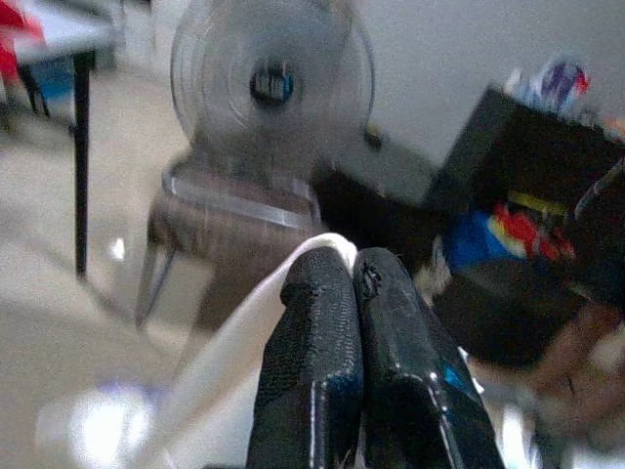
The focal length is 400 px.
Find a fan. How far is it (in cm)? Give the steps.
Location: (271, 75)
Edges: (172, 90), (373, 90)
Span in pixels = 373 - 172 = 201 px
True span ≈ 48.3 cm
Distance = focal length · true span / span in pixels = 400 · 48.3 / 201 = 96.1 cm
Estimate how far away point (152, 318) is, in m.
1.19
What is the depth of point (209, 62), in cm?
89.6
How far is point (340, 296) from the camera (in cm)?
7.1
